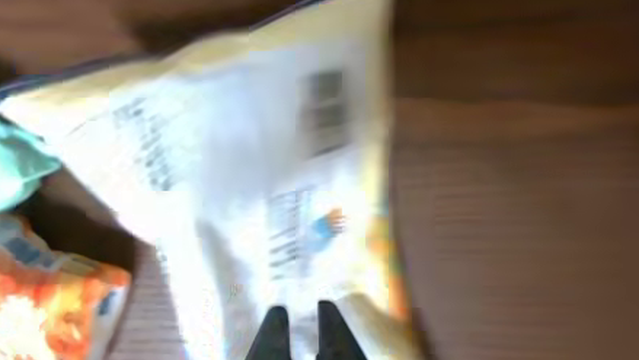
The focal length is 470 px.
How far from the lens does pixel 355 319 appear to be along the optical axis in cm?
19.9

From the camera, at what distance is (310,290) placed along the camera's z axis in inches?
7.57

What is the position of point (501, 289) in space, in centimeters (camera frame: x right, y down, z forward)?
(7.7, 4.6, 20.6)

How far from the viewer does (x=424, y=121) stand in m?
0.203

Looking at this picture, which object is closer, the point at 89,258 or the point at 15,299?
the point at 15,299

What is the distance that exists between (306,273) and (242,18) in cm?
11.2

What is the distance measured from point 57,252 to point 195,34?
0.114 m

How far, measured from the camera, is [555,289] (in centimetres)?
20.5

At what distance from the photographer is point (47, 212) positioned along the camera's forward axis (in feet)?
0.704

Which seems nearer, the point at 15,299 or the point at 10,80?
the point at 15,299

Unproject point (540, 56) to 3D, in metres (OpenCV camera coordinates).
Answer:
(0.091, -0.051, 0.198)

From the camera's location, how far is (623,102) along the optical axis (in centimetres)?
19.8

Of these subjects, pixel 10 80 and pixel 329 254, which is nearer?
pixel 329 254

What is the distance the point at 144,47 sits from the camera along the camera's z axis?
0.676 feet

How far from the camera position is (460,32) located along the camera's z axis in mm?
199

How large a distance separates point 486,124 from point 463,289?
0.071 meters

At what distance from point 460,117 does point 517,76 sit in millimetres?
28
